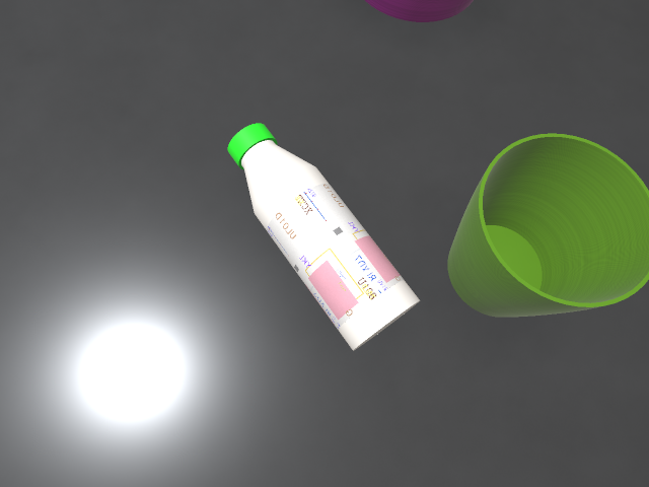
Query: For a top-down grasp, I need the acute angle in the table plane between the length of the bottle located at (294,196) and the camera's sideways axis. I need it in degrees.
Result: Roughly 54 deg.
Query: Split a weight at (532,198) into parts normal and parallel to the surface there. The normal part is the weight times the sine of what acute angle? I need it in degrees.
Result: Roughly 9 deg.
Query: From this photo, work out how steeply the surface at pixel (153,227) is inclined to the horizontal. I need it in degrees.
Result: Roughly 0 deg.
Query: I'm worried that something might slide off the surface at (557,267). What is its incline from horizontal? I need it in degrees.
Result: Roughly 80 deg.
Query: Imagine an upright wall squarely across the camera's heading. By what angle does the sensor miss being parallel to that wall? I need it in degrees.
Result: Roughly 70 deg.
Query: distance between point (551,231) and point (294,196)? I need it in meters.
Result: Roughly 0.169 metres.
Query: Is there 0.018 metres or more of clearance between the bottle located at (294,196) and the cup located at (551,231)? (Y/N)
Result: Y.
